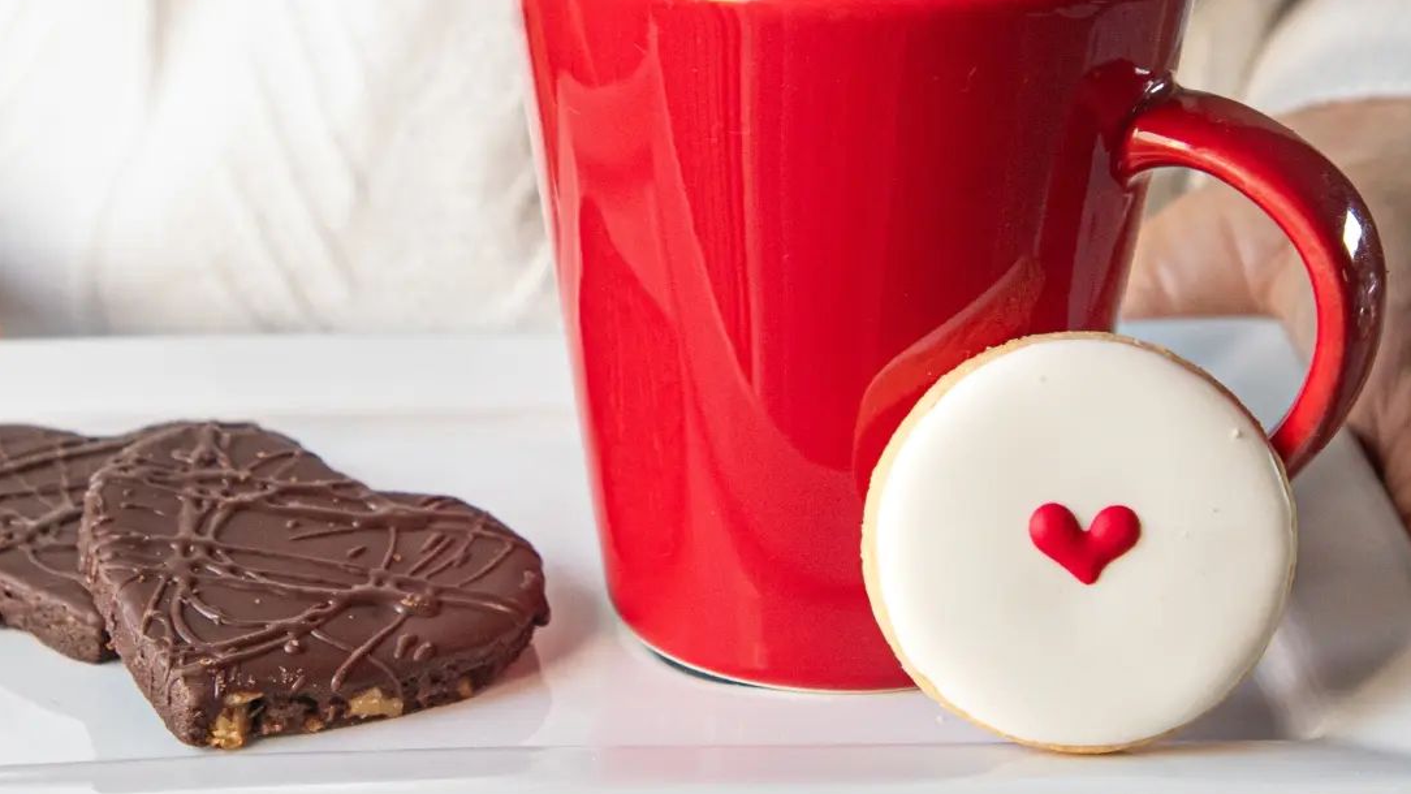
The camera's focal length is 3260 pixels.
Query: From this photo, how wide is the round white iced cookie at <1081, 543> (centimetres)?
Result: Something like 5.8 cm.
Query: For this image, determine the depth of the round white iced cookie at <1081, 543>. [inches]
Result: 17.2 in or so.
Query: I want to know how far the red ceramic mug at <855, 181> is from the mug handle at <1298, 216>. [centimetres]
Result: It's about 6.0 cm.
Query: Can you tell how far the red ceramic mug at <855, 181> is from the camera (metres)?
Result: Somewhere near 0.433 m.
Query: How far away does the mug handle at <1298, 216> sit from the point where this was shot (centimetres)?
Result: Roughly 43.8 cm from the viewpoint.
